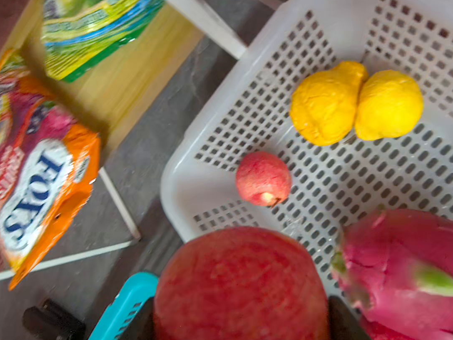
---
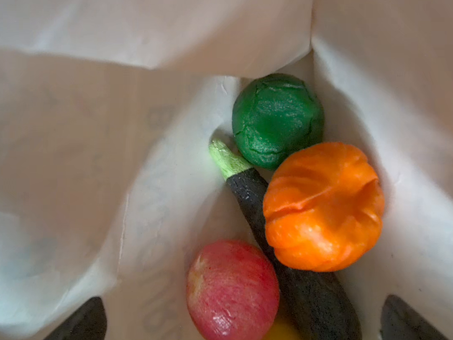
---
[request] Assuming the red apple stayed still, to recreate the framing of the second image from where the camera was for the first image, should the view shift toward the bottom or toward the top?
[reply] Toward the top.
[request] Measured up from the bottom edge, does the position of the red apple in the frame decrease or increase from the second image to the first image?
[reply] Increase.
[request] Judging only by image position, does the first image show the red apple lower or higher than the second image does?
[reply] Higher.
